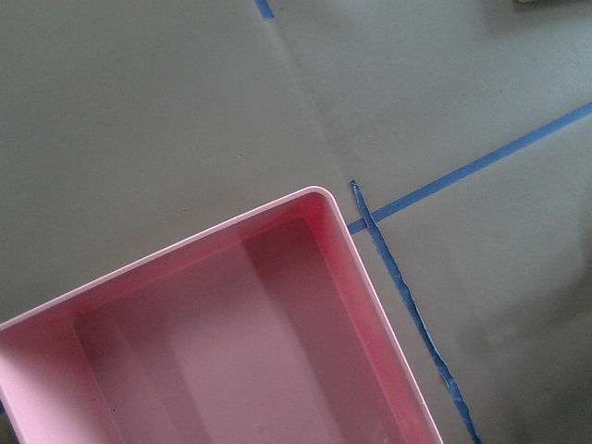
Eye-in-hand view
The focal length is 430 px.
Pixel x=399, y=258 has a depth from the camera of 39.2 centimeters.
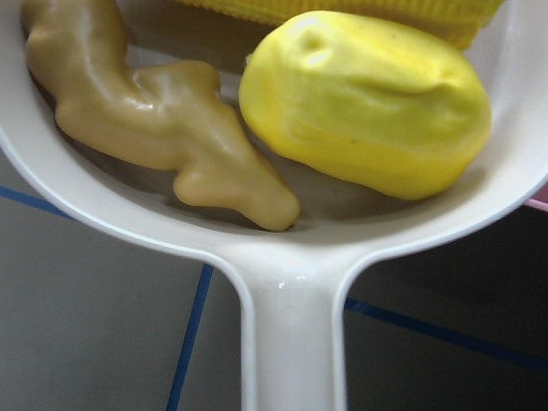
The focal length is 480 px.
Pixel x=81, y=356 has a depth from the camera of 41.4 centimeters.
